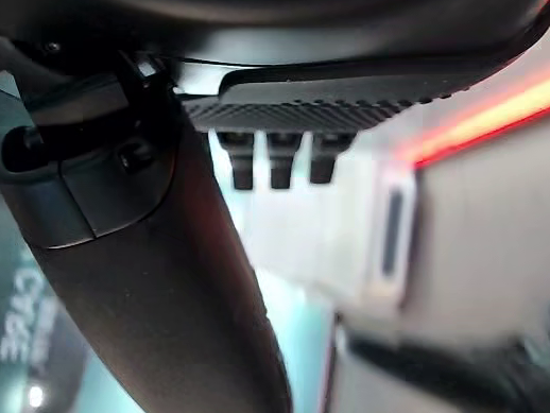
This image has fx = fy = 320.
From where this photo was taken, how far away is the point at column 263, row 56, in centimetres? Its depth is about 6.4 centimetres.
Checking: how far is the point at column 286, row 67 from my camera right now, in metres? It's roughly 0.066 metres from the lens.
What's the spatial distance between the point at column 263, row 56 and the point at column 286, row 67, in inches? Looks like 0.2 inches.
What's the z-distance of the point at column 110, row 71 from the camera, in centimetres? Depth: 6.0 centimetres.
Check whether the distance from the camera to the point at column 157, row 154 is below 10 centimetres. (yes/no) yes
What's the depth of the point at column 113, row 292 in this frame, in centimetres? 7.5 centimetres from the camera.
